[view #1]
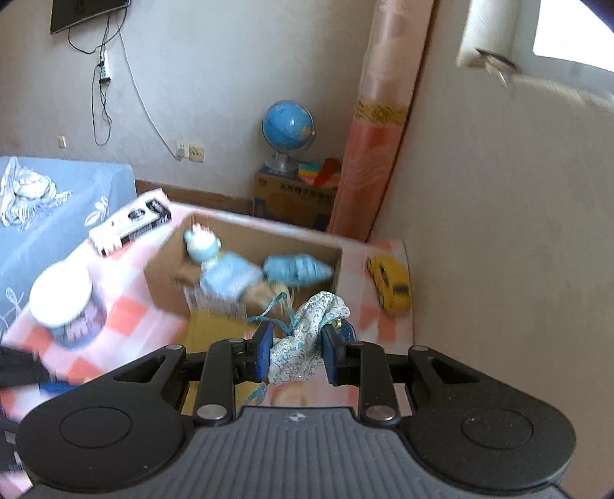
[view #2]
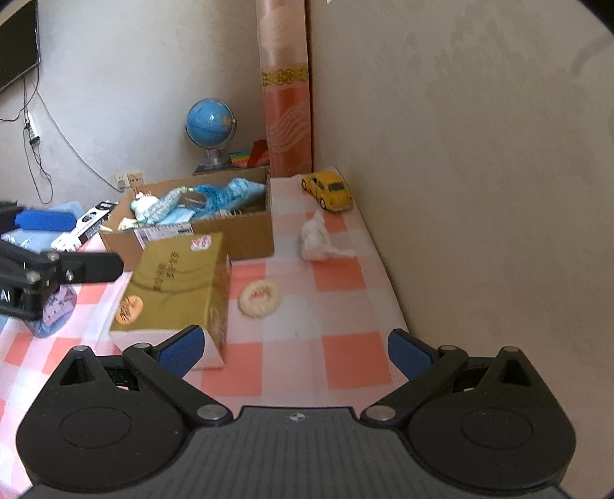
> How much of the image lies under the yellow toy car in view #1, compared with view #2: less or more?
Less
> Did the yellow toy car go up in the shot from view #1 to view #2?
Yes
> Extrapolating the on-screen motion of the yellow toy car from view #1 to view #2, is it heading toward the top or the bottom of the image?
The top
